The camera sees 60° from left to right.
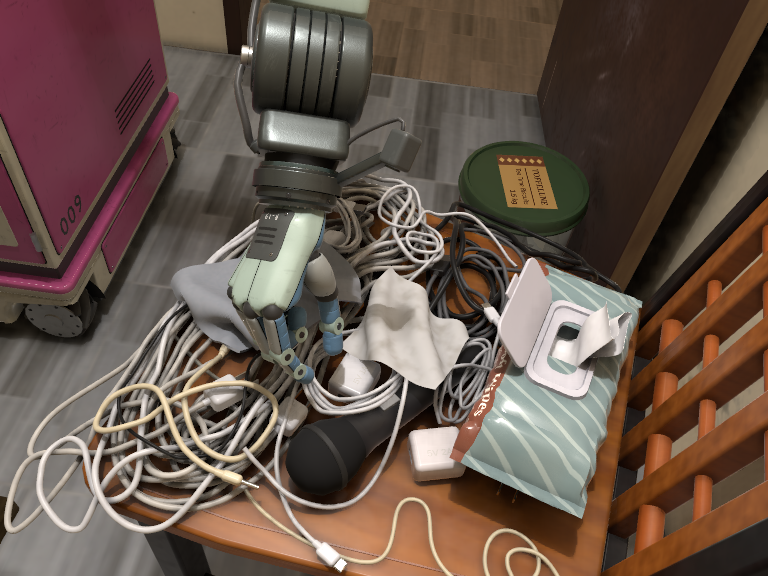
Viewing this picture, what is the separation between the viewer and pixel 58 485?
520 mm

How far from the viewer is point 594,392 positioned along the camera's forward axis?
19.81 inches

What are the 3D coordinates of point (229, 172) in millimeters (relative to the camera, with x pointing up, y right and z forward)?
(249, -333, 1443)

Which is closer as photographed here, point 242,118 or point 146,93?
point 242,118

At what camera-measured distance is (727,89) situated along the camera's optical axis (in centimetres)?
81.7

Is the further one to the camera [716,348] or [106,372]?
[106,372]

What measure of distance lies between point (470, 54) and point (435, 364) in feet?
4.92

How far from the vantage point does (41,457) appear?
1.793ft

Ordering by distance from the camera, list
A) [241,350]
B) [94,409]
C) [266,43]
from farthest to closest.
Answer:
[94,409]
[241,350]
[266,43]

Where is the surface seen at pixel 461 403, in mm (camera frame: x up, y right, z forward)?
(-97, 65, 564)

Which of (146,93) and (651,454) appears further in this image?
(146,93)

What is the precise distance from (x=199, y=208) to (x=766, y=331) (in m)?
1.14

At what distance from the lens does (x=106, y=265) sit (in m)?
1.12

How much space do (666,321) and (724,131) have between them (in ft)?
1.65

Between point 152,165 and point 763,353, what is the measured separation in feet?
3.61

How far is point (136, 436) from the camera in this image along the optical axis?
19.79 inches

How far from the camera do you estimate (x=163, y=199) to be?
4.500ft

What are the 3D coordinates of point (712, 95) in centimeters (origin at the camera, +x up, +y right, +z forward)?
(23.7, 40.5, 82.4)

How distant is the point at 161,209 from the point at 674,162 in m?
0.95

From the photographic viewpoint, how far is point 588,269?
0.67 meters

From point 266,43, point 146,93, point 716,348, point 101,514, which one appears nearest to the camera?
point 266,43

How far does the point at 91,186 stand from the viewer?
3.431ft

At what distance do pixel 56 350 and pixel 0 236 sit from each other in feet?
0.82
